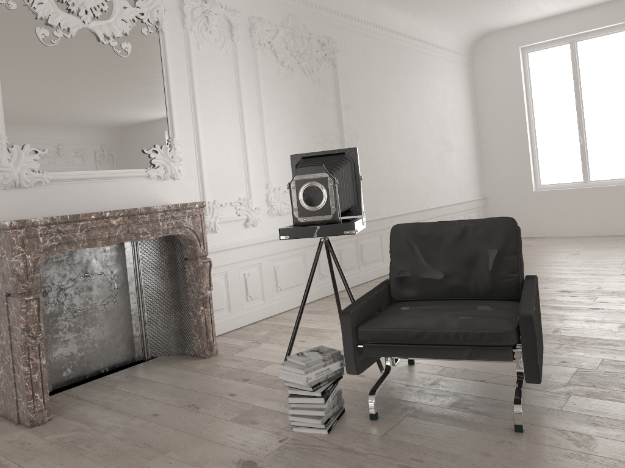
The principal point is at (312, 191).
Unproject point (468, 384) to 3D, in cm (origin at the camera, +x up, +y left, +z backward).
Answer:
(-115, -93, -321)

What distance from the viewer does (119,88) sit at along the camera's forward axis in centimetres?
435

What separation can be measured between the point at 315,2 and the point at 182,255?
3662 mm

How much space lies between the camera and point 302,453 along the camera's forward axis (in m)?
2.57

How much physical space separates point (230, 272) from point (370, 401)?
2.51m

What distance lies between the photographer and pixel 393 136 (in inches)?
304

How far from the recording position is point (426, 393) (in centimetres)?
313

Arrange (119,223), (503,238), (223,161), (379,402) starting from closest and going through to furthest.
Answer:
(379,402), (503,238), (119,223), (223,161)

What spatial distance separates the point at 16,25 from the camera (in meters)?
3.76

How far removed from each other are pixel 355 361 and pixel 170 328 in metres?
2.13

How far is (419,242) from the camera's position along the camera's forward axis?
11.4 ft

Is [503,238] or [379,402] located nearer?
[379,402]

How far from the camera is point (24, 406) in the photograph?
10.6 feet

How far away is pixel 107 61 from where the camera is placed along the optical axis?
4286 millimetres

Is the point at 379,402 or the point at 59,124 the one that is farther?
the point at 59,124

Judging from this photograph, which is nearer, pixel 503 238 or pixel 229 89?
pixel 503 238

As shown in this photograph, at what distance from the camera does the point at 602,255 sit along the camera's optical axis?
7.14 m

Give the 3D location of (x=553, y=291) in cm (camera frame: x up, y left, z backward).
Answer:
(-100, -240, -537)

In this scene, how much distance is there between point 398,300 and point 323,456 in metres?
1.18

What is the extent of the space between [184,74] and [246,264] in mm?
1894

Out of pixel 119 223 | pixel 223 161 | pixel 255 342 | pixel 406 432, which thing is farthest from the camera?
pixel 223 161

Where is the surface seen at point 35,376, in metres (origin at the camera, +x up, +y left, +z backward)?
(-1.12, 1.66, -3.24)

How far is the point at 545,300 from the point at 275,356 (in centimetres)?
265
